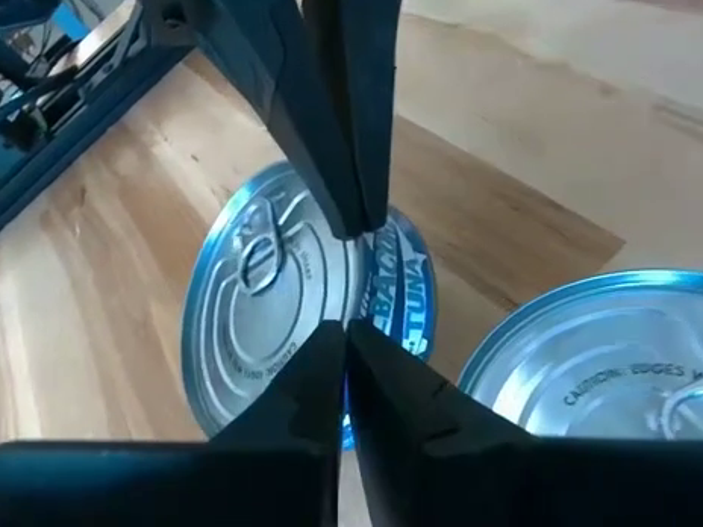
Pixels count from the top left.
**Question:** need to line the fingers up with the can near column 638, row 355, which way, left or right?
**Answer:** right

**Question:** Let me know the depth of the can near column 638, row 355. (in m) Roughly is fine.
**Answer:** 0.10 m

